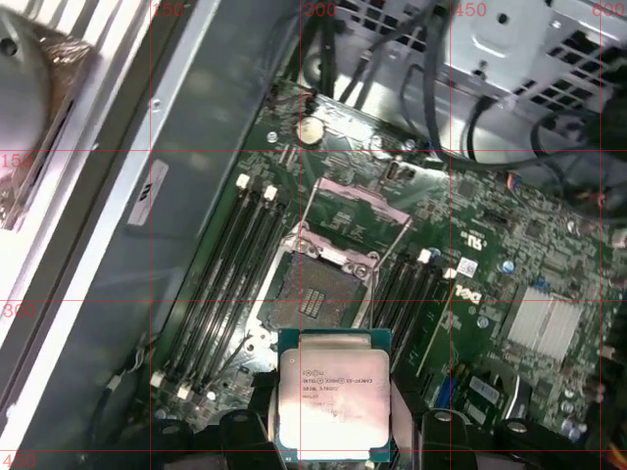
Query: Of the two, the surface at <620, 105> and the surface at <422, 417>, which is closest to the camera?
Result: the surface at <422, 417>
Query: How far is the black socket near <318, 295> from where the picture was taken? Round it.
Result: 28 cm
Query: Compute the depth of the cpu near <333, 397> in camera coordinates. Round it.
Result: 15 cm
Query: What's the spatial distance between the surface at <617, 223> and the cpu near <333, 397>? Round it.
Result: 27 cm
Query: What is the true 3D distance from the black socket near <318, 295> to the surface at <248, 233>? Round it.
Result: 7 cm
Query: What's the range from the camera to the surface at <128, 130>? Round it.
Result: 13 cm
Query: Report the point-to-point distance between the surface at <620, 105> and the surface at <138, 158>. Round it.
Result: 26 cm
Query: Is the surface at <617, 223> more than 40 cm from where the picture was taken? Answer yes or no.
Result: no
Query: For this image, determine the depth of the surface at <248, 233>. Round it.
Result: 28 cm
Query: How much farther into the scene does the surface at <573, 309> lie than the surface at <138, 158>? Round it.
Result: 14 cm
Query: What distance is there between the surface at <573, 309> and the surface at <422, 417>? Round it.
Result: 23 cm
